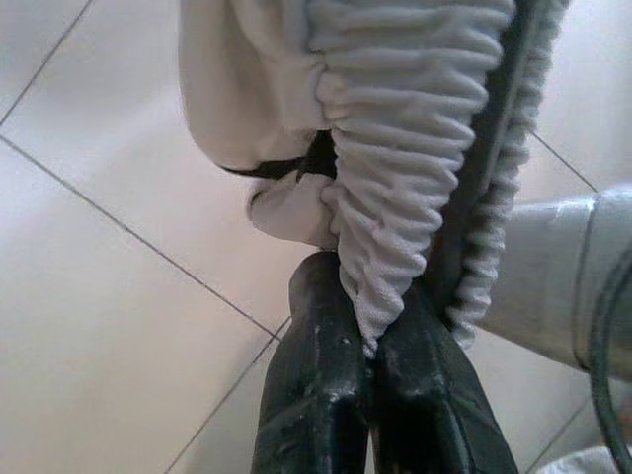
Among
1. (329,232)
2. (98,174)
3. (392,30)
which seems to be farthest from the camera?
(98,174)

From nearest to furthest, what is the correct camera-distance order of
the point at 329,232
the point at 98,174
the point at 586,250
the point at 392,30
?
the point at 392,30, the point at 329,232, the point at 586,250, the point at 98,174

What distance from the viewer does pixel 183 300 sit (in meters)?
0.68

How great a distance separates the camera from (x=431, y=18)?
6.0 cm

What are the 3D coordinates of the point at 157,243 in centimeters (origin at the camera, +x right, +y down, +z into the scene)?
(-26.4, 0.8, 66.6)

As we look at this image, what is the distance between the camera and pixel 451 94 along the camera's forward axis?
6.2 centimetres

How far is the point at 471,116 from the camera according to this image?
0.07 m

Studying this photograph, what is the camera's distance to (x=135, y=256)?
0.67 m

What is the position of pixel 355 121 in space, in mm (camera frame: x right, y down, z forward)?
(7, -19, 66)

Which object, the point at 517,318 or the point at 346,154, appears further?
the point at 517,318

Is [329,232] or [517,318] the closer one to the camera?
[329,232]

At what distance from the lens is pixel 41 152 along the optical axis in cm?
64.6

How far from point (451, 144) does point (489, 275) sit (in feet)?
0.10

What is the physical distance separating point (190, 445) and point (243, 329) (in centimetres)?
23.7

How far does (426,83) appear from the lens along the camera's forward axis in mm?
62

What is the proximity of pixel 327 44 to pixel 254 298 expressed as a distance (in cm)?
63.8

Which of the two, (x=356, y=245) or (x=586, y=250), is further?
(x=586, y=250)

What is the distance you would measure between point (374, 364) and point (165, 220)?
2.149 ft

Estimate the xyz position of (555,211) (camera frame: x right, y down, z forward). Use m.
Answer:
(0.121, -0.014, 0.201)

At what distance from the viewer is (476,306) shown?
3.04 inches

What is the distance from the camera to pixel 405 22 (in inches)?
2.37

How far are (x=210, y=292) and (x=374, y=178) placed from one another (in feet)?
2.12

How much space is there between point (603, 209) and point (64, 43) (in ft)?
2.48
